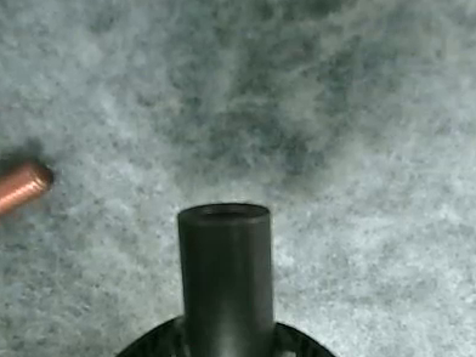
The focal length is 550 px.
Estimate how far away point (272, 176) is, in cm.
14.7
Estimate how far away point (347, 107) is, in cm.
14.1
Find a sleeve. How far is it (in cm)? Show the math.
Position in the image: (225, 289)
Edge pixels: (183, 300), (272, 295)
Apparent span = sqrt((272 - 183)^2 + (300 - 295)^2) = 89 px
True span ≈ 1.9 cm
Distance from the camera = focal length * true span / apparent span = 550 * 1.9 / 89 = 11.7 cm
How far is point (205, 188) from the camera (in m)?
0.15
